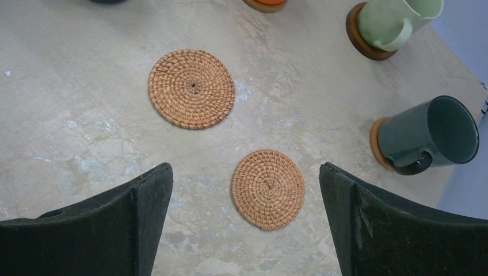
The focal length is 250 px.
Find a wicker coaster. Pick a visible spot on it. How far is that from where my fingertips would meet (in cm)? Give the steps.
Where the fingertips would meet: at (245, 167), depth ≈ 15.0 cm
Wicker coaster: at (192, 93), depth ≈ 31.1 cm
Ahead = object depth − fingertip depth = 31.1 − 15.0 = 16.1 cm
Right of the fingertips ≈ -6.8 cm
Down from the fingertips ≈ -7.6 cm
Total distance = √(ahead² + right² + down²) = √(16.1² + (-6.8)² + (-7.6)²) = 19.1 cm
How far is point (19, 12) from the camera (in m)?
0.28
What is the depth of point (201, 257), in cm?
27.8
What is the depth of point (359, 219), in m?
0.10
